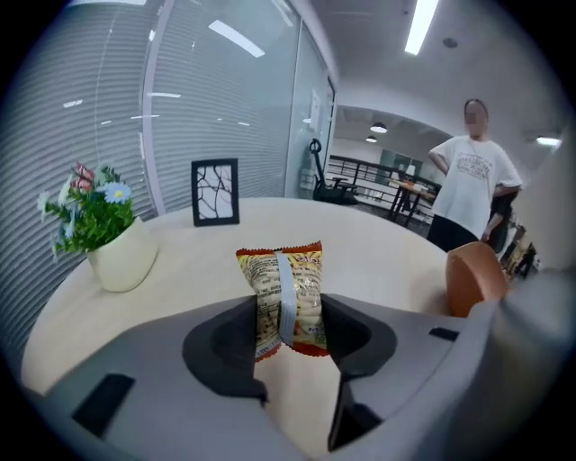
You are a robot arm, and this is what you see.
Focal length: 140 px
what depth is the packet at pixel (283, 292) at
Approximately 7.9 centimeters.
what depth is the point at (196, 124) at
Approximately 40.5 centimeters.
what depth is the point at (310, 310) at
Approximately 7.7 centimeters.
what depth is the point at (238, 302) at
Approximately 7.5 centimeters.
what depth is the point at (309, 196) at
Approximately 222.8 centimeters.
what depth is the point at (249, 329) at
Approximately 7.2 centimeters.
